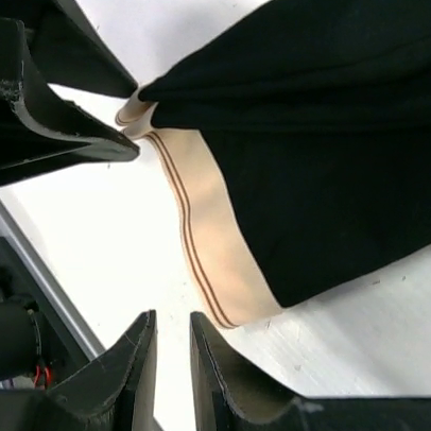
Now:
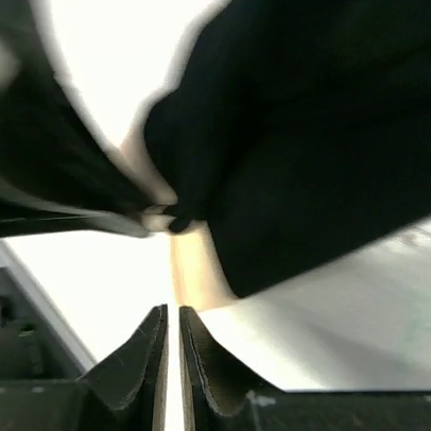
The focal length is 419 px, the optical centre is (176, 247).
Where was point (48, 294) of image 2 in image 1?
[54, 274]
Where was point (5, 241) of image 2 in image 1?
[6, 208]
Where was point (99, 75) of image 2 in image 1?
hidden
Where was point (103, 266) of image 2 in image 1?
[131, 264]
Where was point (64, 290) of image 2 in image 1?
[75, 274]
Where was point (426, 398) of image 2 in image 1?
on the gripper
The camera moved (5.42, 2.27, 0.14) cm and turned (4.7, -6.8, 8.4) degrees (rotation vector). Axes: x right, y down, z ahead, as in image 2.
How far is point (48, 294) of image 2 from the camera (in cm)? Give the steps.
In image 1: (54, 274)
Lens distortion: small
With the camera's turn undone = (54, 274) rotated by (-4.7, 6.8, -8.4) degrees = (113, 321)
Parallax in x = 113 − 48 = 65 px
Pixels from centre = 113 − 176 = -63 px
Depth = (focal length × move right − pixels from centre × move ahead) ÷ parallax = (419 × 5.42 − (-63) × 0.14) ÷ 65 = (2270.98 − (-8.82)) ÷ 65 = 2279.8 ÷ 65 = 35.1 cm
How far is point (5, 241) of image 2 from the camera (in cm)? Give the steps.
In image 1: (6, 208)
Lens distortion: small
With the camera's turn undone = (6, 208) rotated by (-4.7, 6.8, -8.4) degrees = (60, 264)
Parallax in x = 60 − 5 = 55 px
Pixels from centre = 60 − 176 = -116 px
Depth = (focal length × move right − pixels from centre × move ahead) ÷ parallax = (419 × 5.42 − (-116) × 0.14) ÷ 55 = (2270.98 − (-16.24)) ÷ 55 = 2287.22 ÷ 55 = 41.6 cm
